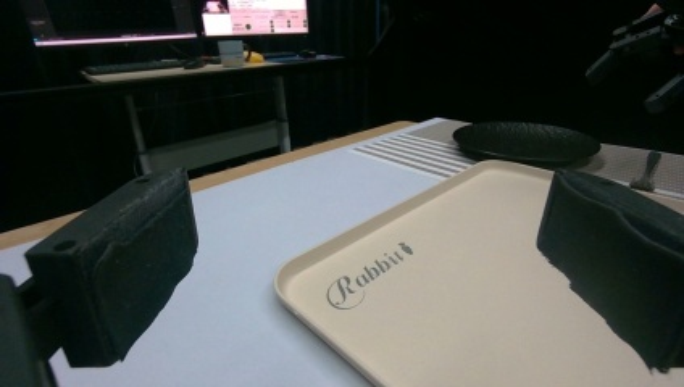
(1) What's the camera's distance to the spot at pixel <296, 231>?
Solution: approx. 36.1 centimetres
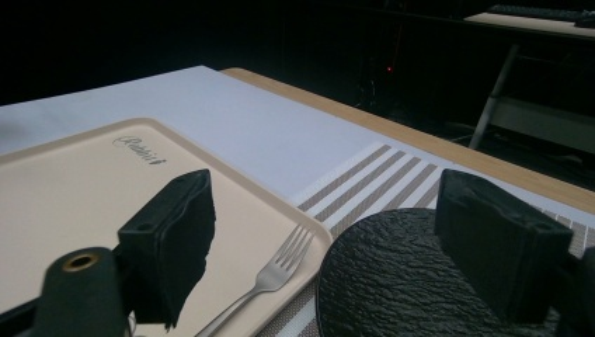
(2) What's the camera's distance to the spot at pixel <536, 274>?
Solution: approx. 6.3 centimetres
